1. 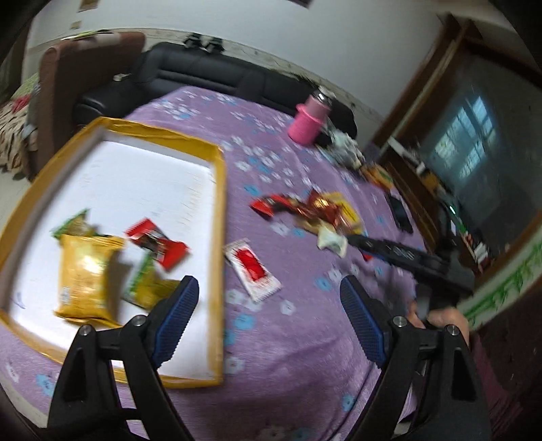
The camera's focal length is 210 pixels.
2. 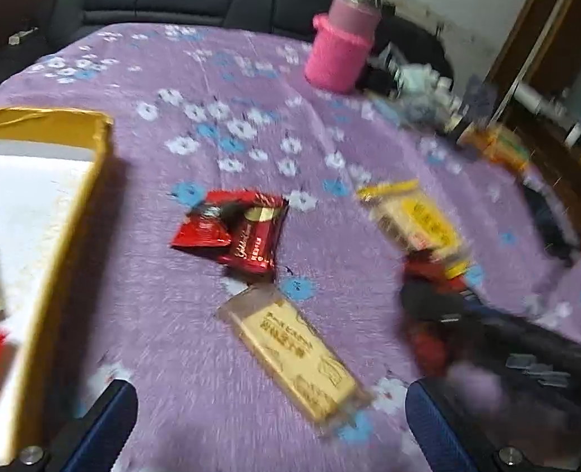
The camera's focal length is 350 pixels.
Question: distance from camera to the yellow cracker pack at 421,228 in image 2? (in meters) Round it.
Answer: 0.26 m

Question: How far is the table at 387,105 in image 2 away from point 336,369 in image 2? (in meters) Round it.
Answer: 0.43 m

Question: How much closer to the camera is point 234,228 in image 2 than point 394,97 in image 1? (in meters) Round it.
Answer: 1.25 m

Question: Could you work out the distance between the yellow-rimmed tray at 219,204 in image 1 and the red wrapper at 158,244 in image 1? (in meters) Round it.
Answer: 0.08 m

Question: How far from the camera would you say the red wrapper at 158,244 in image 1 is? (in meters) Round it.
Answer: 0.18 m

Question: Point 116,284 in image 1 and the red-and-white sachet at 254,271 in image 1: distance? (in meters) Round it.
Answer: 0.14 m

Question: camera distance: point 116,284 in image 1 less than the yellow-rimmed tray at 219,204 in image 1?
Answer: Yes

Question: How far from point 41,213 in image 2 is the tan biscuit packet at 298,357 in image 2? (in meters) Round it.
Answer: 0.18 m

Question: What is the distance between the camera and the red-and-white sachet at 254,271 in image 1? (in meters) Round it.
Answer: 0.22 m

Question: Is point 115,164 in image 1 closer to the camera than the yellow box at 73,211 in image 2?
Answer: No

